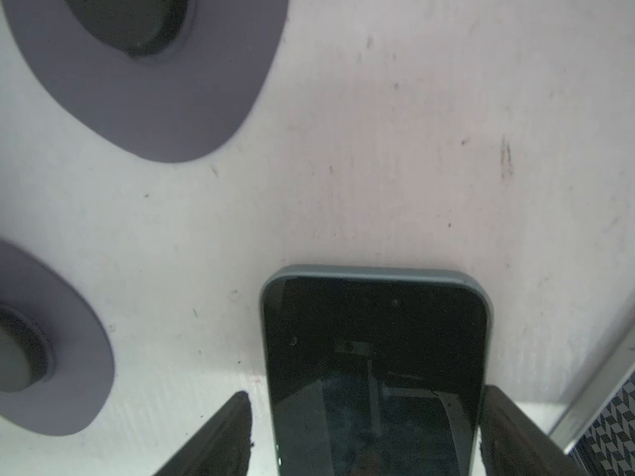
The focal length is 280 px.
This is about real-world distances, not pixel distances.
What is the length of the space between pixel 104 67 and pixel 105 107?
0.010 meters

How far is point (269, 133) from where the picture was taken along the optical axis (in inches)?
3.42

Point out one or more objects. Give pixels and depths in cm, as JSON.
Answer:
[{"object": "dark phone", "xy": [374, 376], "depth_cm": 8.8}]

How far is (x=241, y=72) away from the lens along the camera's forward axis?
0.084 meters

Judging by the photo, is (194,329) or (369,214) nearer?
(369,214)

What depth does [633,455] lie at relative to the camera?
75 millimetres

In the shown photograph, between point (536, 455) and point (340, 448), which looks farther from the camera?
point (340, 448)

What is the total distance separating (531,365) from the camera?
8.3 cm

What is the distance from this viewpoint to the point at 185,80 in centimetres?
8.8

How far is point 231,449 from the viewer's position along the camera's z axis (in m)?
0.079

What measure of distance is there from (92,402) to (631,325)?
7.85 inches

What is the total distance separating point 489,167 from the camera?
2.91 inches

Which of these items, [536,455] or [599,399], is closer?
[536,455]

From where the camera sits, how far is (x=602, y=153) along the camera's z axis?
66 mm

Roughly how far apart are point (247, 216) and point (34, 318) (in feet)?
0.320

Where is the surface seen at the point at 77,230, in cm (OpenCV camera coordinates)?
(-8.2, -0.2, 11.0)

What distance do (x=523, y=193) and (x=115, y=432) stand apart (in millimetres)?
178

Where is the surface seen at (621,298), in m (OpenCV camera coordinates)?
(0.090, 0.017, 0.072)
